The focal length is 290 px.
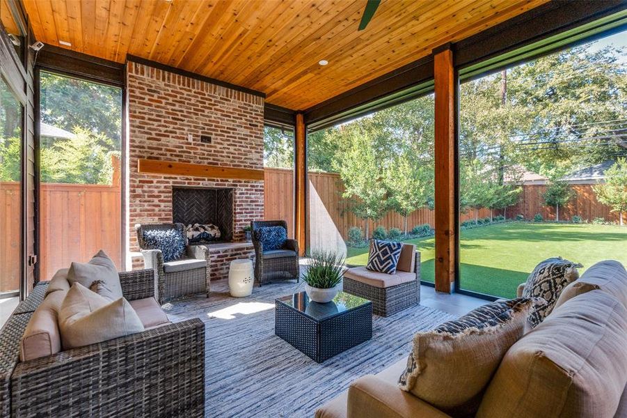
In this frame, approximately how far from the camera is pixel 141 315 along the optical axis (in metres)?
2.04

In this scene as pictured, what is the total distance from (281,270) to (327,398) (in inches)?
104

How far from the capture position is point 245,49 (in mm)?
3801

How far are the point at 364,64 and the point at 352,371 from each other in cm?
389

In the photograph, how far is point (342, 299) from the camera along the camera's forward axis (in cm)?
266

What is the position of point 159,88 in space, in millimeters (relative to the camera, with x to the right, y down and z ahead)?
(-2246, -1745, 4273)

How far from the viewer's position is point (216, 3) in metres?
2.90

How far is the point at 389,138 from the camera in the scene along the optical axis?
535 centimetres

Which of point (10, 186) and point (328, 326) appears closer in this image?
point (328, 326)

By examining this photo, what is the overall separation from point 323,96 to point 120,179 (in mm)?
3619

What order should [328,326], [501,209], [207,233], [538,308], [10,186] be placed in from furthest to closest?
[207,233] > [501,209] > [10,186] > [328,326] > [538,308]

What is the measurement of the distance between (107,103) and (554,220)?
19.3 ft

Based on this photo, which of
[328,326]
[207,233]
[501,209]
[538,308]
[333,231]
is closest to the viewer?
[538,308]

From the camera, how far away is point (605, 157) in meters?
2.89

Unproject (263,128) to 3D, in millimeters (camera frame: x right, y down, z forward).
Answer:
(-936, -1501, 5488)

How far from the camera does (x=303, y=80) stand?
4738mm

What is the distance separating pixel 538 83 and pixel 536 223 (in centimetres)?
157

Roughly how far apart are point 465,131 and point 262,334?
3421mm

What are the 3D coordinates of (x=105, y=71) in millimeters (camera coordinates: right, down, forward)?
(-2890, -1909, 4082)

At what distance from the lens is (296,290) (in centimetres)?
411

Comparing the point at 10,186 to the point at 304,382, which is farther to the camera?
the point at 10,186

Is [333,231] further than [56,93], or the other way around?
[333,231]

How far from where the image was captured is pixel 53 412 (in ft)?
3.69
